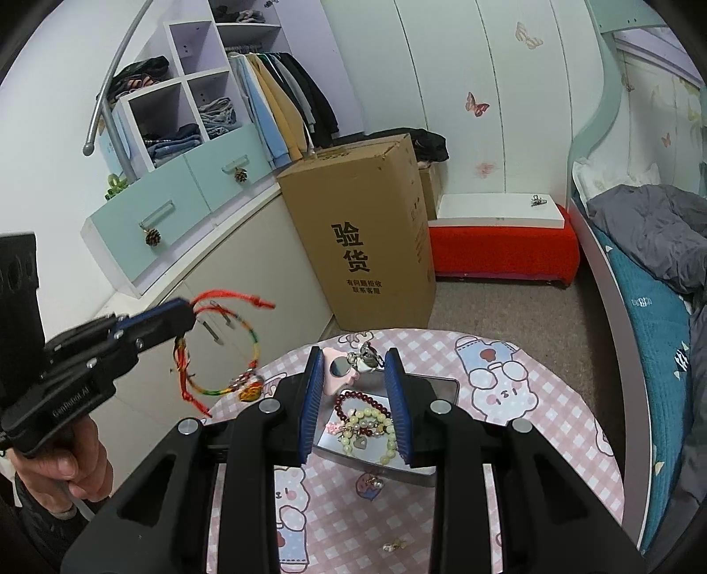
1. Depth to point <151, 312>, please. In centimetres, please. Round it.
It's about 13 cm away.
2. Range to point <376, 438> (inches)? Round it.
I'd estimate 10 in.
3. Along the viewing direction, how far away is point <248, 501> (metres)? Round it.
Around 0.04 m.
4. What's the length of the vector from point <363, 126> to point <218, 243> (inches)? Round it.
Around 39 in, point to point.
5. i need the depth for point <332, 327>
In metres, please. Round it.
About 1.38 m from the camera.
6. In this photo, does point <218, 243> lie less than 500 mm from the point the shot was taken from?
Nope.
